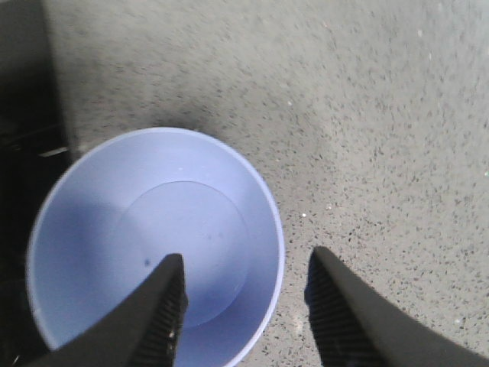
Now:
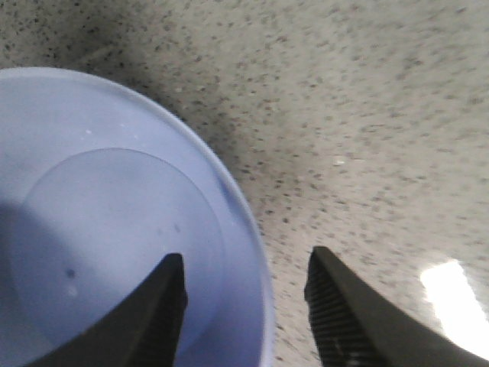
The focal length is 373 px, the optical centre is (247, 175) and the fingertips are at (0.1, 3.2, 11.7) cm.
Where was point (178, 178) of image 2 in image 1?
[227, 204]
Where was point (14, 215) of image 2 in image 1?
[119, 218]
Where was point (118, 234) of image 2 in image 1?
[183, 235]
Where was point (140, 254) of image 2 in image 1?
[195, 250]
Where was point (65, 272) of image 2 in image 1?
[144, 260]
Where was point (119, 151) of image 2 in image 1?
[195, 183]
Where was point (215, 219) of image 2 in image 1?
[248, 233]
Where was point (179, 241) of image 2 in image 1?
[221, 244]
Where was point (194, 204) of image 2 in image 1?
[235, 222]
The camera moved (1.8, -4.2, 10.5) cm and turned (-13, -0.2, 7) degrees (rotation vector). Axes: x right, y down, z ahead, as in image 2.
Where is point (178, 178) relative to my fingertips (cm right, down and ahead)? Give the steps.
In image 1: (227, 204)
Lens distortion: small
Without the rotation = (227, 204) rotated by (13, 0.2, -7) degrees = (227, 121)
Disparity in y = 121 - 178 = -57 px
Pixels from centre = 121 - 175 = -54 px
Depth = (focal length · move down - pixels from centre · move ahead) / disparity = (373 · (-4.2) - (-54) · 10.5) / (-57) = (-1566.6 - (-567)) / (-57) = -999.6 / (-57) = 17.5 cm
Right of the camera = (x - centre x) · depth / focal length = (178 - 247) · 17.5 / 373 = -3.2 cm
Down from the camera = (y - centre y) · depth / focal length = (178 - 175) · 17.5 / 373 = 0.1 cm
Offset = (right, down, depth) - fingertips = (-3.2, 0.1, 17.5) - (0.1, 3.2, 11.7) = (-3.3, -3.1, 5.8) cm
Would the fingertips close on that exact spot? no
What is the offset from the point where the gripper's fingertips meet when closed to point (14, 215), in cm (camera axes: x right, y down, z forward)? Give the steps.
In image 1: (119, 218)
Lens distortion: small
Without the rotation = (119, 218) rotated by (13, 0.2, -7) degrees = (122, 148)
Disparity in x = 122 - 14 = 108 px
Pixels from centre = 122 - 247 = -125 px
Depth = (focal length · move right - pixels from centre · move ahead) / disparity = (373 · 1.8 - (-125) · 10.5) / 108 = (671.4 - (-1312.5)) / 108 = 1983.9 / 108 = 18.4 cm
Right of the camera = (x - centre x) · depth / focal length = (14 - 247) · 18.4 / 373 = -11.5 cm
Down from the camera = (y - centre y) · depth / focal length = (215 - 175) · 18.4 / 373 = 2.0 cm
Offset = (right, down, depth) - fingertips = (-11.5, 2.0, 18.4) - (0.1, 3.2, 11.7) = (-11.6, -1.2, 6.7) cm
Would the fingertips close on that exact spot? no
